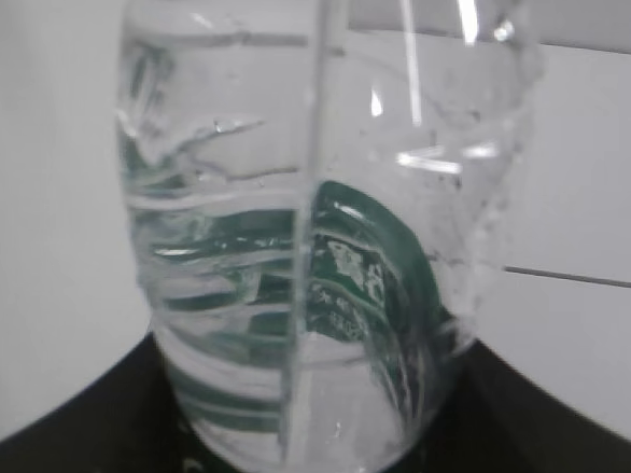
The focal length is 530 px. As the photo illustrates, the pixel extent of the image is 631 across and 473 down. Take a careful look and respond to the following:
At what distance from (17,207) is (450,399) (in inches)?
8.67

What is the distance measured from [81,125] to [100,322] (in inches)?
5.07

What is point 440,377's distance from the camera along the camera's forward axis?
0.094 m

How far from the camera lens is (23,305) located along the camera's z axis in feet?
0.823

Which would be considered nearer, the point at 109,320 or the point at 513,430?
the point at 513,430

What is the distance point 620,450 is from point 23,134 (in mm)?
251

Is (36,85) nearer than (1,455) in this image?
No

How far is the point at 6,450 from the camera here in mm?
65

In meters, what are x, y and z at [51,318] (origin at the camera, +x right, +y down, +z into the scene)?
(-0.138, 0.043, 0.279)

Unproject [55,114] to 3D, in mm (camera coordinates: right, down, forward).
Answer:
(-130, -61, 263)

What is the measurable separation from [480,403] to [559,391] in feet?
1.113

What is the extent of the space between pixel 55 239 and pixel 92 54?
107mm

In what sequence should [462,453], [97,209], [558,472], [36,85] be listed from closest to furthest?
[558,472], [462,453], [36,85], [97,209]

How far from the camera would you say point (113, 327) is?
14.37 inches

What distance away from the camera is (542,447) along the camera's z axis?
6.6 centimetres

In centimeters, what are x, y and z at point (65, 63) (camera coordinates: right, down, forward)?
(-12.8, -8.9, 26.8)

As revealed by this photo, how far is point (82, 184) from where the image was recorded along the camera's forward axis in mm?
300

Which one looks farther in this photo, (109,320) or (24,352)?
(109,320)

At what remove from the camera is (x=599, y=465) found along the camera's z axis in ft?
0.201

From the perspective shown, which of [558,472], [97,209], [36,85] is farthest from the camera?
[97,209]

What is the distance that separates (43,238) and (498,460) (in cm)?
25.3

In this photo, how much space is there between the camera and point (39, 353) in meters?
0.270

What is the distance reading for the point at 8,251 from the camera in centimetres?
23.4
